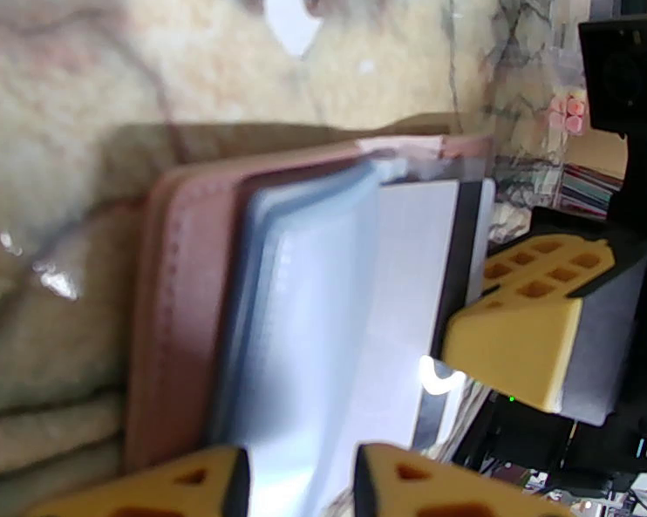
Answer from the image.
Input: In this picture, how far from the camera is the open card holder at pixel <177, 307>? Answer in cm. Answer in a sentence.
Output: The estimated depth of the open card holder at pixel <177, 307> from the camera is 7.7 cm.
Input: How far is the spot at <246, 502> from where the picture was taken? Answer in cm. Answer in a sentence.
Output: The distance from the camera to the spot at <246, 502> is 9.4 cm.
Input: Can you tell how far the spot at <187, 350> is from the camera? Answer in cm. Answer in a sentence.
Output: The spot at <187, 350> lies at roughly 8.1 cm from the camera.
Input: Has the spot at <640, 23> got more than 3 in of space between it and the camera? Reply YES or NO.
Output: YES.
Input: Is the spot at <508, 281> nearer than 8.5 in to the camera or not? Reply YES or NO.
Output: YES.
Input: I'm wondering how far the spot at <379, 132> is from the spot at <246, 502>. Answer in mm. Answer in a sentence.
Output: In the real scene, the spot at <246, 502> and the spot at <379, 132> are separated by 86 mm, point to point.
